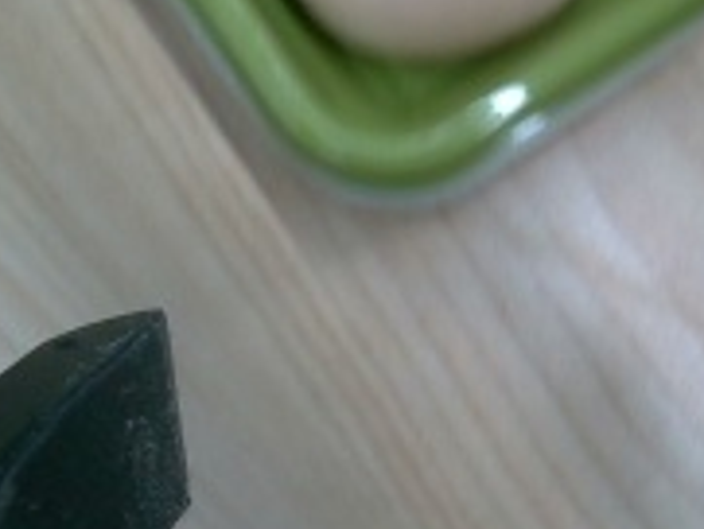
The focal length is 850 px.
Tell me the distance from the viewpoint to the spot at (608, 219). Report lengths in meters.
approximately 0.158 meters
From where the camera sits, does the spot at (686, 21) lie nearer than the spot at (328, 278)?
yes
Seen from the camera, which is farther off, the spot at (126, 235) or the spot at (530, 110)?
the spot at (126, 235)
